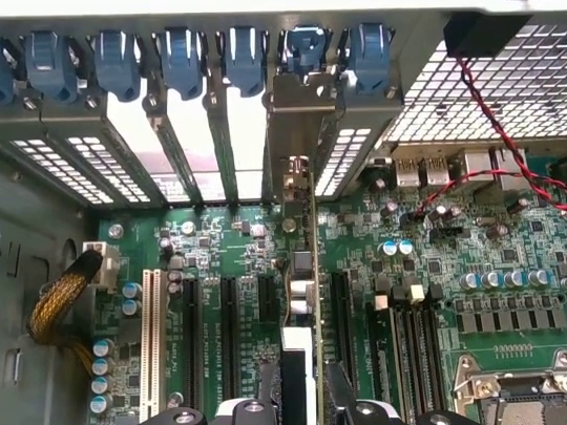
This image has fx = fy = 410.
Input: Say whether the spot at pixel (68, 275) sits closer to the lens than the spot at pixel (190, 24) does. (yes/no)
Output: No
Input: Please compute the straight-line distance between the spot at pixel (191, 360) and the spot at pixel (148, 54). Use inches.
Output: 6.2 in
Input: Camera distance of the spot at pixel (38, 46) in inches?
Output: 4.7 in
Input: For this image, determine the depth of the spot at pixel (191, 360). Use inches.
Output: 8.6 in
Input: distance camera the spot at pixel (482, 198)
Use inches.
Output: 9.8 in
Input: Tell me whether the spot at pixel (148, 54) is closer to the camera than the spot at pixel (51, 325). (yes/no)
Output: Yes
